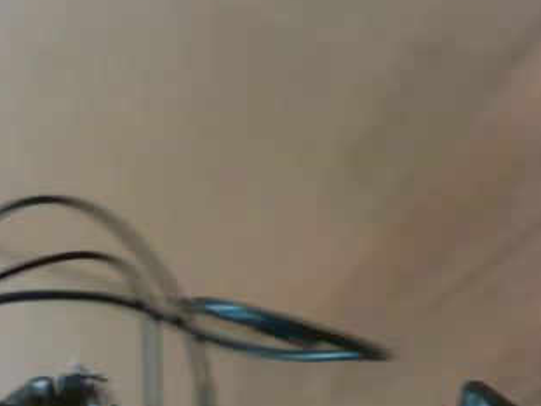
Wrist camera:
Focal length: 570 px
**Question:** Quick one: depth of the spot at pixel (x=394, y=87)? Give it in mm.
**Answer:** About 515 millimetres from the camera.

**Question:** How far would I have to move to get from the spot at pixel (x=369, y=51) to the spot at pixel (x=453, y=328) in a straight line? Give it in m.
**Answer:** I get 0.240 metres.

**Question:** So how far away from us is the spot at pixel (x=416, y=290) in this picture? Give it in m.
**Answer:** Depth: 0.517 metres.

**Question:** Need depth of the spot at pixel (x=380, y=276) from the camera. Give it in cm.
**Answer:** 61.2 centimetres.

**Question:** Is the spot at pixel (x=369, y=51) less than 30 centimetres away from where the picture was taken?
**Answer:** no

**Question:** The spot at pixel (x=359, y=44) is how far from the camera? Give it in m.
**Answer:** About 0.483 metres from the camera.

